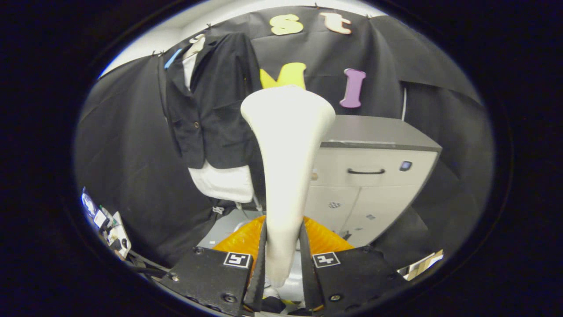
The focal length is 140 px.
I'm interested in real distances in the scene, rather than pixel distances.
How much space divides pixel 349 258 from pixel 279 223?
0.212ft

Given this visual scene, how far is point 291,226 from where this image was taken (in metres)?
0.10

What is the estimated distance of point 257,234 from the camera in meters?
0.10

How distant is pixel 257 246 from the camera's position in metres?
0.08

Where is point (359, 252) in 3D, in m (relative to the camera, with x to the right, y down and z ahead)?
(0.045, 0.064, 0.058)

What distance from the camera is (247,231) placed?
4.06 inches

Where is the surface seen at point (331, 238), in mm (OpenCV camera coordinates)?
(36, 70, 90)

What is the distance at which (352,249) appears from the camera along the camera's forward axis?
63 mm

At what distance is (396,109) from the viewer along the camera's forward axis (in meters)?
0.22

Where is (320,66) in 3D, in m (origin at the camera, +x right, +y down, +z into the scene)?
(0.060, -0.186, 0.186)

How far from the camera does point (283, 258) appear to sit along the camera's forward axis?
90 mm

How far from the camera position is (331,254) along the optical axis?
0.06 meters

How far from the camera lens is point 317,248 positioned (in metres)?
0.08
